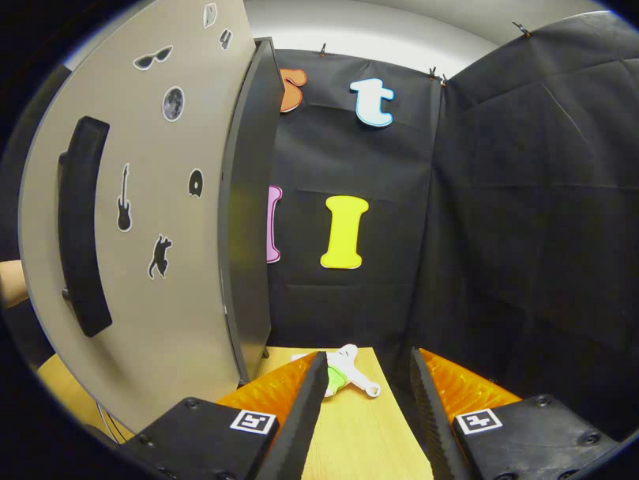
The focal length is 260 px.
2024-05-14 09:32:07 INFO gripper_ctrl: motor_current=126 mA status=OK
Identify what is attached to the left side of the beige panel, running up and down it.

It is a long black handle.

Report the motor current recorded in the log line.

The recorded motor current is 126 mA.

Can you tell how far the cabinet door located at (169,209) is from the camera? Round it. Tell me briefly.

Roughly 25 centimetres from the viewpoint.

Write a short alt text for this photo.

A gripper with orange fingers faces a beige panel covered in stickers, beside black fabric with colourful letters on it.

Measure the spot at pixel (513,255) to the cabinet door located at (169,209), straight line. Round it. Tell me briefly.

About 69 centimetres.

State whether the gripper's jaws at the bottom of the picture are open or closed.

Open

